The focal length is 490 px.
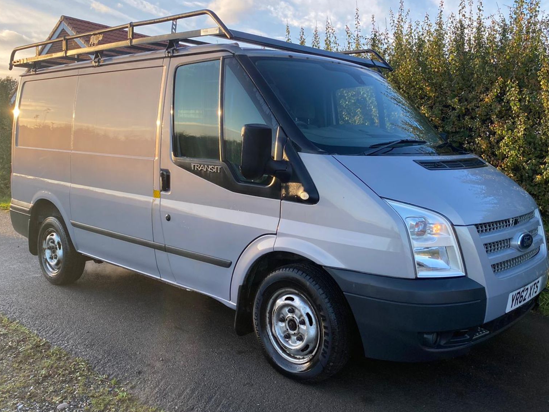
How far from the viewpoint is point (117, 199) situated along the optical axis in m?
4.39

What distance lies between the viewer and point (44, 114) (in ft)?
17.8

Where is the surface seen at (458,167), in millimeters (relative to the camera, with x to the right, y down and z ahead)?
(1294, -270, 3420)

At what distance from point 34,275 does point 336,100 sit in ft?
14.1

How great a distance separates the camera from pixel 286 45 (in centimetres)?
409

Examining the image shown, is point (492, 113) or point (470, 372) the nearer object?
point (470, 372)

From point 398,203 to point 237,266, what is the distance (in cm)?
127

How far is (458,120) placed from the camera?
18.5ft

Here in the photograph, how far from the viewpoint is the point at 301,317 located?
10.6ft

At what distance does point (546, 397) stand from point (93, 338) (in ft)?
11.1

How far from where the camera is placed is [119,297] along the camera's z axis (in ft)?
16.9

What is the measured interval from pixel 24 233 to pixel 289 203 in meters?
4.08

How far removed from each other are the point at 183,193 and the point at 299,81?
1229 mm

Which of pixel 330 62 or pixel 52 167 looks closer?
pixel 330 62

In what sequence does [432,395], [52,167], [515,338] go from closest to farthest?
[432,395], [515,338], [52,167]

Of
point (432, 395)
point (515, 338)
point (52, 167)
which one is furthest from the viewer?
point (52, 167)

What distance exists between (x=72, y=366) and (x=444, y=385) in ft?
8.59

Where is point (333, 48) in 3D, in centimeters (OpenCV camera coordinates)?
(93, -250, 770)

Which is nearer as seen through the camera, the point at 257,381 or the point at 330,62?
the point at 257,381

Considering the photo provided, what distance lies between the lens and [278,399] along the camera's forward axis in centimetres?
315

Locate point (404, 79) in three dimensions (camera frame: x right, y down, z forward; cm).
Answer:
(165, -161, 616)

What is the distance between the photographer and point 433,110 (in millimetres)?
5871

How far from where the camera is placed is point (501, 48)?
539 cm
